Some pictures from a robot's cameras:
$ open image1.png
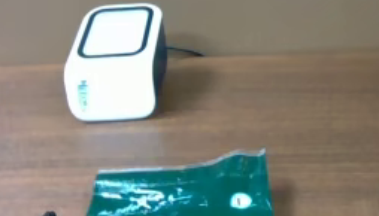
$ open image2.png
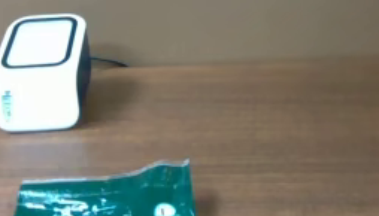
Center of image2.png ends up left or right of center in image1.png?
Right
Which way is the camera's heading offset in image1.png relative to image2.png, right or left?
Left
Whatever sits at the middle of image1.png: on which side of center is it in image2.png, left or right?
Left
